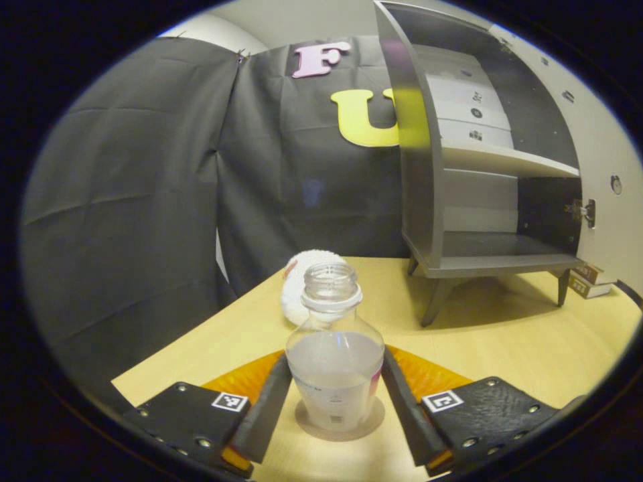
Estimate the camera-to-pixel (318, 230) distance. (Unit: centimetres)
77.5 cm

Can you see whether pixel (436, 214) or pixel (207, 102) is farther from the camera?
pixel (207, 102)

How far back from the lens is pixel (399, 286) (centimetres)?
52.0 cm

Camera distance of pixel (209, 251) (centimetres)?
77.5 cm

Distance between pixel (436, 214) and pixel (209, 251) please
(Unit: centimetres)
80.0 cm

